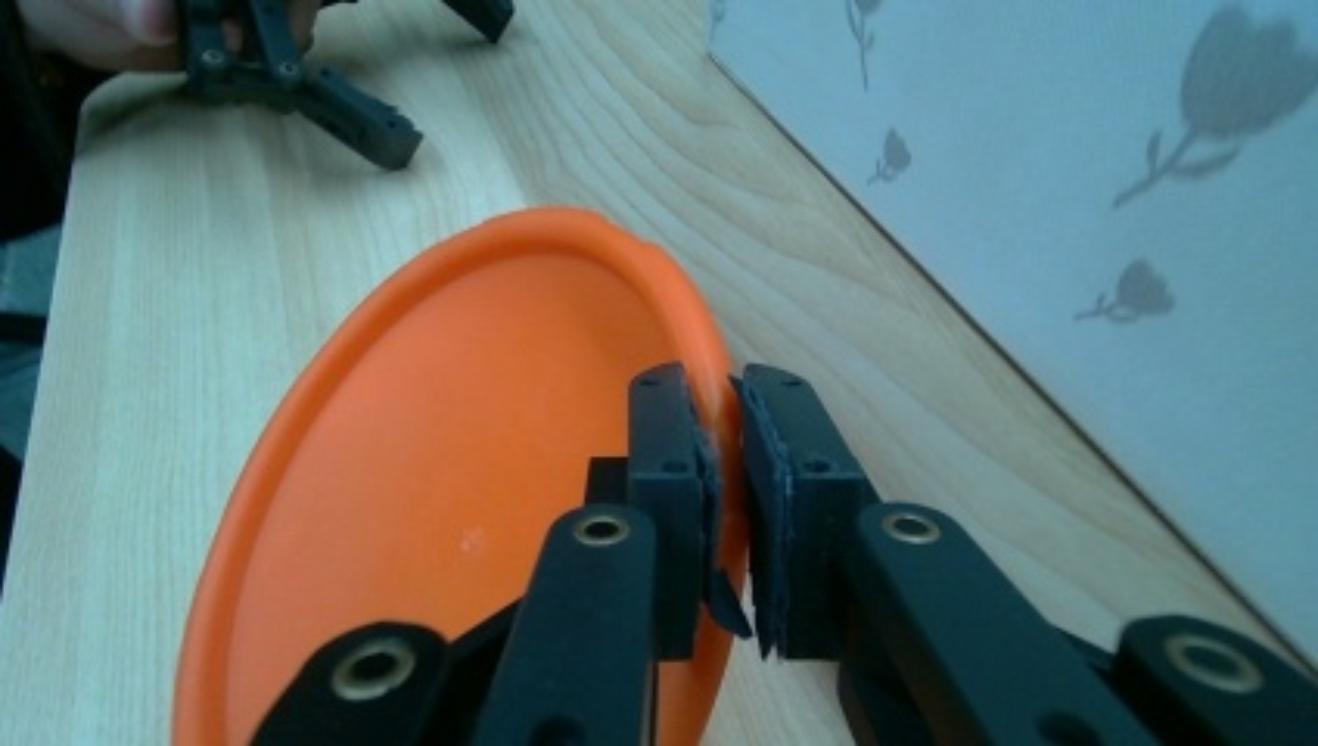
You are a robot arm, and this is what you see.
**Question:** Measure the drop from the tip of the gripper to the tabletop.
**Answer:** The tips are 6.0 cm up.

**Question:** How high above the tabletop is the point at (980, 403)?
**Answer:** Its height is 0.0 cm.

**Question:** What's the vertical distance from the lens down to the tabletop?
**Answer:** It's 15.5 cm up.

